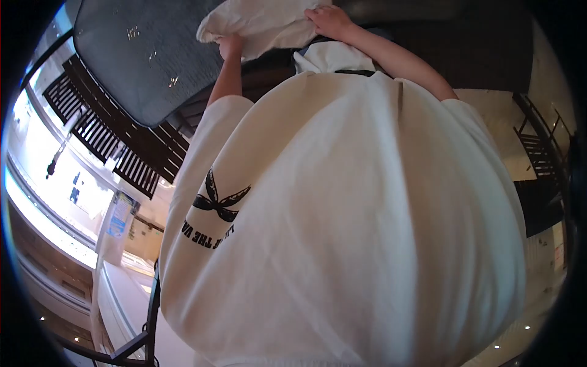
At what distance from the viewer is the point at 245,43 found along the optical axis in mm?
402

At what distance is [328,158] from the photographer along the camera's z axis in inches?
4.81

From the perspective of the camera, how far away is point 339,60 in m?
0.271

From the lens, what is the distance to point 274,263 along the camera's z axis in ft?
0.337

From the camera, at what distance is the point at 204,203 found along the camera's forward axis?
136 mm

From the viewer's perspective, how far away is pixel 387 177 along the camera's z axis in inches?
4.15

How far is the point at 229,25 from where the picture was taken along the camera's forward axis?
0.351 m

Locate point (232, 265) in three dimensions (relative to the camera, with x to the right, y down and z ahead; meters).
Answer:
(-0.040, 0.056, 0.107)

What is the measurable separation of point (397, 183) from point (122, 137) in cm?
223.8

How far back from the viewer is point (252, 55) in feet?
1.437

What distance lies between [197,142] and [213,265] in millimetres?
153

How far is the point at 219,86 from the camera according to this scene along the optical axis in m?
0.294

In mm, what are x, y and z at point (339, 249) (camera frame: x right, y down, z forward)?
(25, 40, 98)

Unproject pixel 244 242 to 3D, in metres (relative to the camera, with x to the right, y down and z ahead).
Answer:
(-0.032, 0.041, 0.113)
